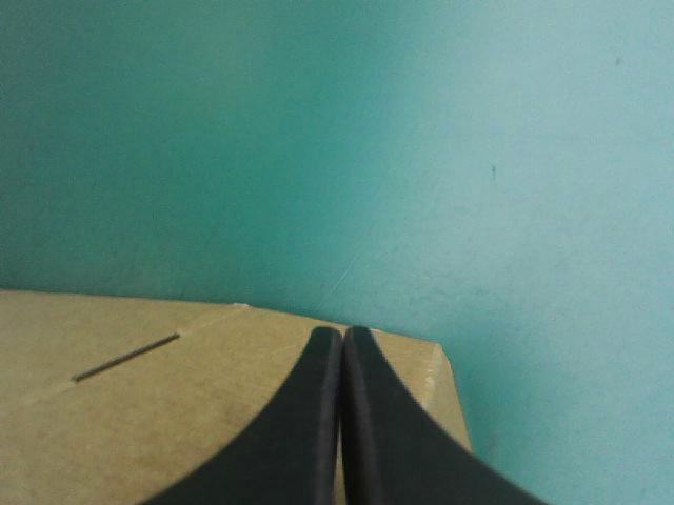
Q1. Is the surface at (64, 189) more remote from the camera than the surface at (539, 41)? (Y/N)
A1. Y

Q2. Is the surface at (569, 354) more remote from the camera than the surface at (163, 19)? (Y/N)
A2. N

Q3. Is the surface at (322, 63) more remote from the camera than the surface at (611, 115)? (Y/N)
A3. Y

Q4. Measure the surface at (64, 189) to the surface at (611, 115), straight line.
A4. 13.5in

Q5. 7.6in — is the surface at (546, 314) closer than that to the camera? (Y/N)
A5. N

